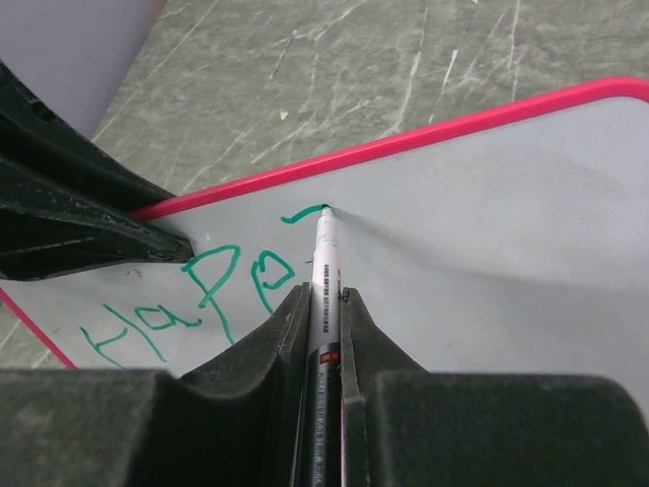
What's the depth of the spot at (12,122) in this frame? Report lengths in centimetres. 16.7
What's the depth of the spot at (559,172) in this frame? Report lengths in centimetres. 15.8
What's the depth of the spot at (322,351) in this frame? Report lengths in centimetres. 11.4
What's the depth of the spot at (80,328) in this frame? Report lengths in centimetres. 26.8
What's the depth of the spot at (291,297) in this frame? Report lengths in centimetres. 13.4
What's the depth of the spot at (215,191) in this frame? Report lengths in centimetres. 19.6
